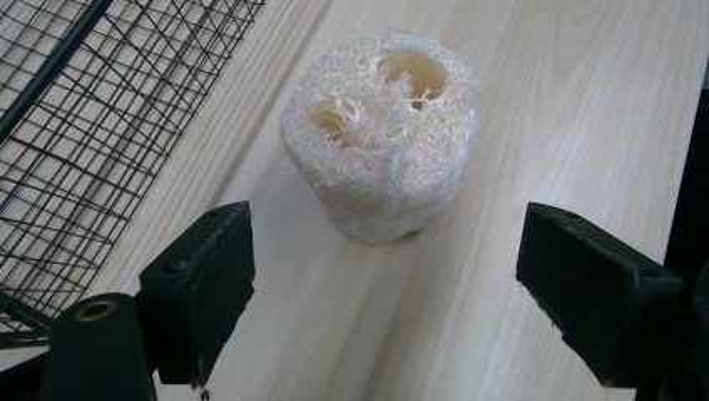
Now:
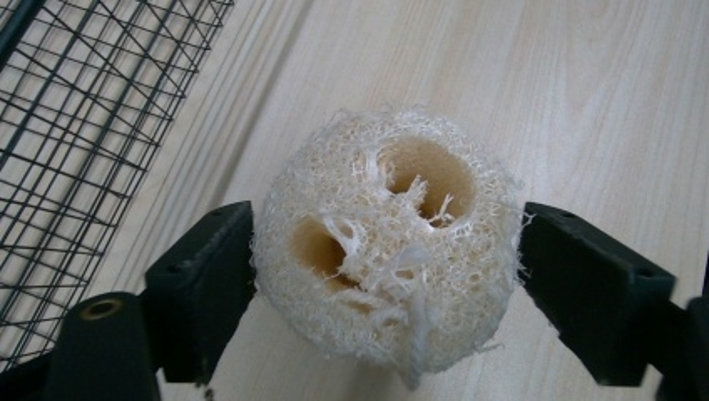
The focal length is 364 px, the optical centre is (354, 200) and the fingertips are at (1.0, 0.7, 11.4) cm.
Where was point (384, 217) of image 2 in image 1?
[378, 97]
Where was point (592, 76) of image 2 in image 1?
[577, 51]
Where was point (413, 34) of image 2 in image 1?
[422, 15]
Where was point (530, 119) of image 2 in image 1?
[520, 84]
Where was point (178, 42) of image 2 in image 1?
[217, 33]
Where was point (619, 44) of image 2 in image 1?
[602, 26]
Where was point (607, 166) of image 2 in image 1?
[587, 122]
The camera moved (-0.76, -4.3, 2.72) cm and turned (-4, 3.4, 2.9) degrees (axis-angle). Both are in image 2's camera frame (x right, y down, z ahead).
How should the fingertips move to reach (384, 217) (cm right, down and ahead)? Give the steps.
Match in image 1: (378, 97)
Lens distortion: small
Corrected for the turn = (378, 97) rotated by (4, -3.4, -2.9) degrees = (351, 69)
Shift in y = 69 - 217 = -148 px
Pixels from centre = 69 - 200 = -131 px
Depth = (focal length · move down - pixels from centre · move ahead) / shift = (364 · (-4.3) - (-131) · 2.72) / (-148) = (-1565.2 - (-356.32)) / (-148) = -1208.88 / (-148) = 8.2 cm
Right of the camera = (x - centre x) · depth / focal length = (384 - 354) · 8.2 / 364 = 0.7 cm
Down from the camera = (y - centre y) · depth / focal length = (217 - 200) · 8.2 / 364 = 0.4 cm
Offset = (right, down, depth) - fingertips = (0.7, 0.4, 8.2) - (1.0, 0.7, 11.4) = (-0.3, -0.3, -3.2) cm
Would closing now pinch that exact spot? maybe
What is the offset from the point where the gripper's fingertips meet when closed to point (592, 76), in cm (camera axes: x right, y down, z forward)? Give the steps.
Match in image 1: (577, 51)
Lens distortion: small
Corrected for the turn = (577, 51) rotated by (4, -3.4, -2.9) degrees = (547, 15)
Shift in y = 15 - 76 = -61 px
Pixels from centre = 15 - 200 = -185 px
Depth = (focal length · move down - pixels from centre · move ahead) / shift = (364 · (-4.3) - (-185) · 2.72) / (-61) = (-1565.2 - (-503.2)) / (-61) = -1062 / (-61) = 17.4 cm
Right of the camera ≈ 11.5 cm
Down from the camera ≈ -6.1 cm
Offset = (right, down, depth) - fingertips = (11.5, -6.1, 17.4) - (1.0, 0.7, 11.4) = (10.5, -6.8, 6.0) cm
Would closing now pinch that exact spot? no
